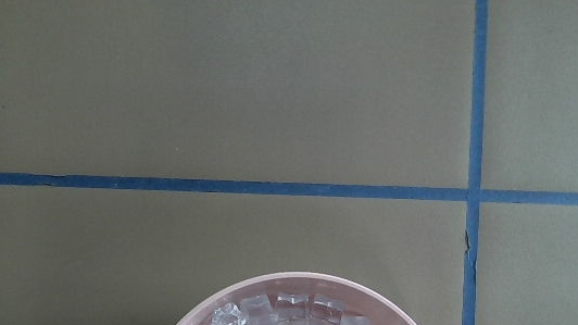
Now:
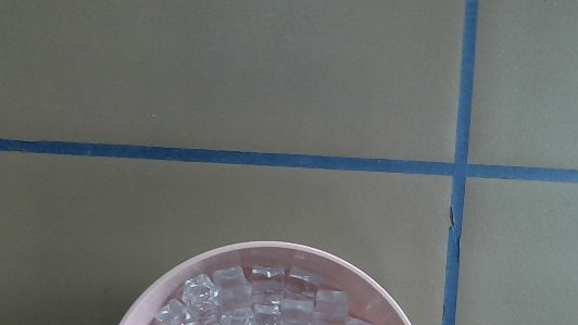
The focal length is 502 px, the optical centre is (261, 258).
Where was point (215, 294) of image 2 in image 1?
[243, 322]
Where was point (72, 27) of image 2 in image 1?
[98, 67]
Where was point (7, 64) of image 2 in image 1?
[36, 103]
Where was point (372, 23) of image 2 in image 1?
[385, 57]
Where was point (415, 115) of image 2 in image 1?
[429, 144]
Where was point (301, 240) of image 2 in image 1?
[322, 266]
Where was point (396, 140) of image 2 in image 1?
[411, 168]
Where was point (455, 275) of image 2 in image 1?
[473, 297]
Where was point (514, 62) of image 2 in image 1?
[523, 91]
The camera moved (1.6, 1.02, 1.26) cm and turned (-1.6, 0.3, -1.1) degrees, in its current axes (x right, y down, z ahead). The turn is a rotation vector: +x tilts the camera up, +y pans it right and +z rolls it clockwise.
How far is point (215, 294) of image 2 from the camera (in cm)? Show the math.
Match in image 1: (243, 322)
Lens distortion: small
Without the rotation = (243, 322) rotated by (1.6, -0.3, 1.1) degrees = (239, 307)
Shift in x = 239 - 215 = 24 px
Pixels from centre = 239 - 261 = -22 px
Depth = (focal length · move right - pixels from centre · move ahead) / shift = (502 · 1.6 - (-22) · 1.26) / 24 = (803.2 - (-27.72)) / 24 = 830.92 / 24 = 34.6 cm
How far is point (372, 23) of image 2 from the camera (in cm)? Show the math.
Match in image 1: (385, 57)
Lens distortion: small
Without the rotation = (385, 57) rotated by (1.6, -0.3, 1.1) degrees = (388, 43)
Shift in y = 43 - 23 = 20 px
Pixels from centre = 43 - 258 = -215 px
Depth = (focal length · move down - pixels from centre · move ahead) / shift = (502 · 1.02 - (-215) · 1.26) / 20 = (512.04 - (-270.9)) / 20 = 782.94 / 20 = 39.1 cm
